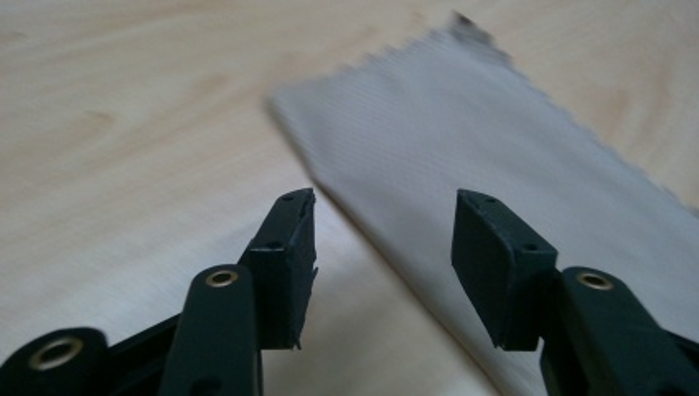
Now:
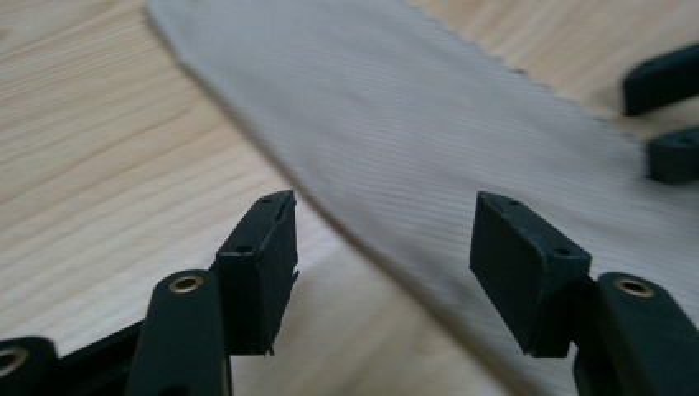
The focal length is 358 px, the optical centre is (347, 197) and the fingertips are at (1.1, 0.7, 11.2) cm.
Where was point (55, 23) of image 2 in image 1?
[164, 107]
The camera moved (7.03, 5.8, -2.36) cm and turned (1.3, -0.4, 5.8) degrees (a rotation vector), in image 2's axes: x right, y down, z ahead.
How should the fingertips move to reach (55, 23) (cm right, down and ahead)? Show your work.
In image 1: (164, 107)
Lens distortion: small
Corrected for the turn = (164, 107) rotated by (-1.3, 0.4, -5.8) degrees = (160, 135)
Parallax in y = 135 - 23 = 112 px
Pixels from centre = 135 - 197 = -62 px
Depth = (focal length * move down - pixels from centre * move ahead) / parallax = (358 * 5.8 - (-62) * (-2.36)) / 112 = (2076.4 - 146.32) / 112 = 1930.08 / 112 = 17.2 cm
Right of the camera: about -14.2 cm
Down from the camera: about -8.4 cm
Offset = (right, down, depth) - fingertips = (-14.2, -8.4, 17.2) - (1.1, 0.7, 11.2) = (-15.3, -9.1, 6.0) cm
Between the fingers? no
